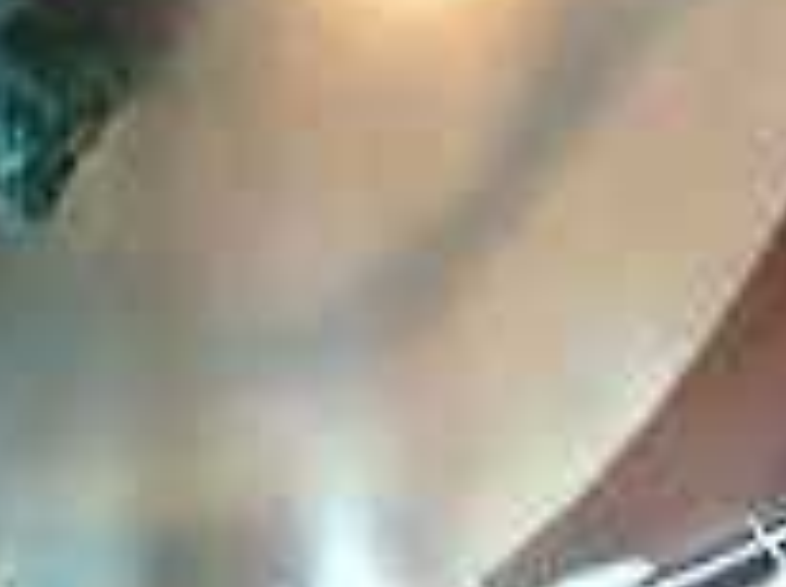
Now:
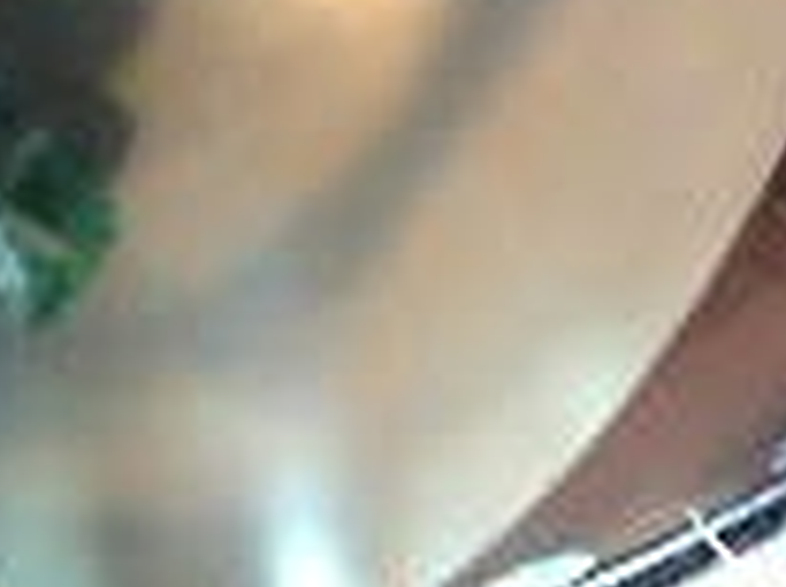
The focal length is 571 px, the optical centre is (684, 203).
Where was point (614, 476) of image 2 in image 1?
[672, 482]
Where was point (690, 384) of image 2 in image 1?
[753, 392]
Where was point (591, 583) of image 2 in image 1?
out of view
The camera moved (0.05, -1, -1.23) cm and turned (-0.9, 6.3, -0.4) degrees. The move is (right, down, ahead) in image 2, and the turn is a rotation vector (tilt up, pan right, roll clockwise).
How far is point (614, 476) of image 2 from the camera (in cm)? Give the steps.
In image 1: (672, 482)
Lens distortion: too large to triangulate
Depth ≈ 210.0 cm
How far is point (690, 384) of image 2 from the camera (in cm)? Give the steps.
In image 1: (753, 392)
Lens distortion: small
Without the rotation = (753, 392) rotated by (0.9, -6.3, 0.4) degrees = (688, 381)
Shift in y = 381 - 384 = -3 px, too small to triangulate
Depth ≈ 191.3 cm
